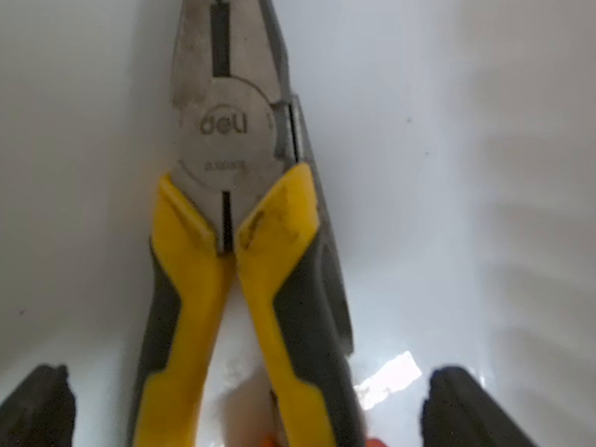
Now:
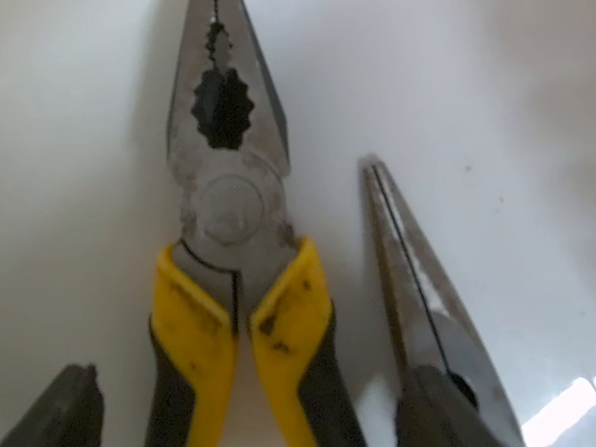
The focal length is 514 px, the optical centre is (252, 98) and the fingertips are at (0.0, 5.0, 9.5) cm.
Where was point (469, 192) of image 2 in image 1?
[405, 140]
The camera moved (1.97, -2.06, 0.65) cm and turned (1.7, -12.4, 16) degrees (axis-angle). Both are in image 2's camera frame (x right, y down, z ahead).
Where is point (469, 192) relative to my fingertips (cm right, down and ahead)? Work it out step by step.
Same point in image 1: (405, 140)
Lens distortion: small
With the camera's turn undone = (405, 140) rotated by (-1.7, 12.4, -16) degrees = (544, 95)
Shift in y = 95 - 192 = -97 px
Pixels from centre = 95 - 98 = -3 px
Depth = (focal length * move down - pixels from centre * move ahead) / shift = (514 * (-2.06) - (-3) * 0.65) / (-97) = (-1058.84 - (-1.95)) / (-97) = -1056.89 / (-97) = 10.9 cm
Right of the camera = (x - centre x) * depth / focal length = (469 - 252) * 10.9 / 514 = 4.6 cm
Down from the camera = (y - centre y) * depth / focal length = (192 - 98) * 10.9 / 514 = 2.0 cm
From the fingertips = (right, down, depth) - fingertips = (4.6, 2.0, 10.9) - (0.0, 5.0, 9.5) = (4.6, -3.0, 1.4) cm
If I closed now, would that point be between the fingertips? no
